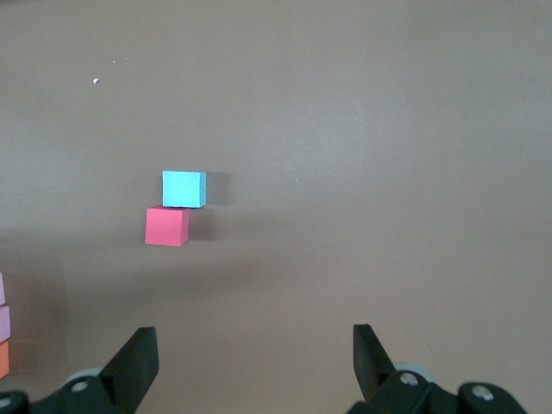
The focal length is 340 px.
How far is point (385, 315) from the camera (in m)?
0.633
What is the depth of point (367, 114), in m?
0.595
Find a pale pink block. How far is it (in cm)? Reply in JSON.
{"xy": [167, 223], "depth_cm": 55.0}
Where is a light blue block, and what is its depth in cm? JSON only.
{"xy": [185, 187], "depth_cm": 54.6}
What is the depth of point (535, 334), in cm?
64.1
